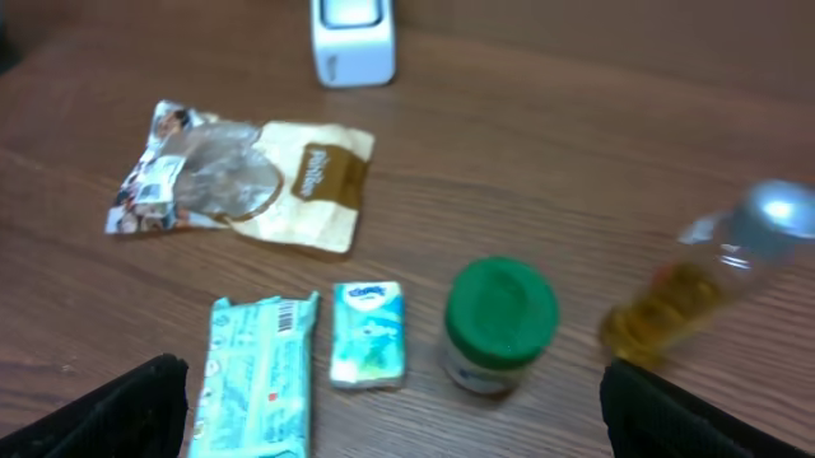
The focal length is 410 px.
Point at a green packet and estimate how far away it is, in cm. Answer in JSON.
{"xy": [252, 411], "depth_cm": 26.7}
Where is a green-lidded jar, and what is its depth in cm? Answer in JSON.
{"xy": [502, 317], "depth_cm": 24.1}
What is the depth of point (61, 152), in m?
0.445
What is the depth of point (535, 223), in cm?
38.4
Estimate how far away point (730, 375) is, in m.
0.302
